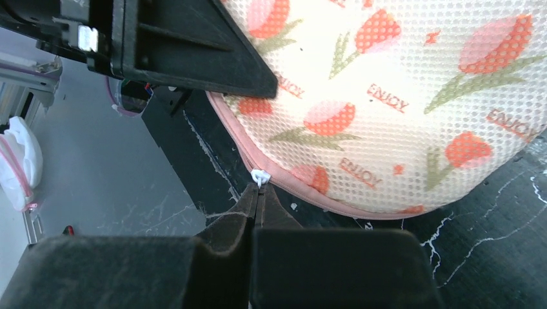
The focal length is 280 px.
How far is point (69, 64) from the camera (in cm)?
53.7
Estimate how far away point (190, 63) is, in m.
0.15
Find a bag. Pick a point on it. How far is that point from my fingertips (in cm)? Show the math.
Where the fingertips would meet: at (259, 190), depth: about 14.9 cm
Bag: at (21, 160), depth: about 54.6 cm
Ahead = object depth - fingertip depth = 54.6 - 14.9 = 39.7 cm
Right of the fingertips: about -49.0 cm
Down from the fingertips: about -1.1 cm
Total distance = sqrt(ahead^2 + right^2 + down^2) = sqrt(39.7^2 + (-49.0)^2 + (-1.1)^2) = 63.1 cm
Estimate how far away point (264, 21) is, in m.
0.17
